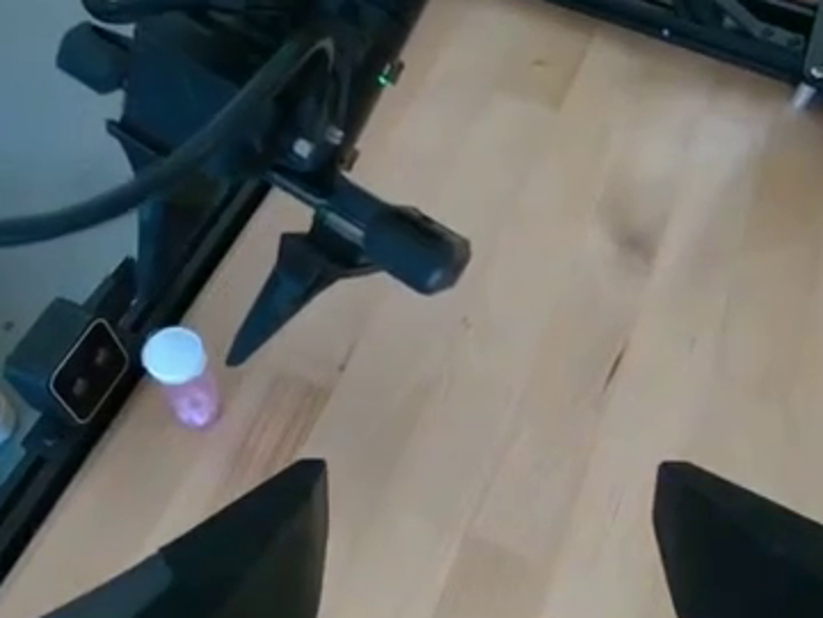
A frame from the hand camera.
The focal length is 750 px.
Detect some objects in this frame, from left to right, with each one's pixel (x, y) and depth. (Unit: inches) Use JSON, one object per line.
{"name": "black plastic part", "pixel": [72, 360], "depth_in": 13.6}
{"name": "black plastic part", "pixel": [99, 58], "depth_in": 11.3}
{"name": "pink bottle with white cap", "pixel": [177, 358], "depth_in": 13.4}
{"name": "black plastic part", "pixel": [307, 264], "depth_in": 11.7}
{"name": "black plastic part", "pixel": [412, 248], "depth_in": 10.9}

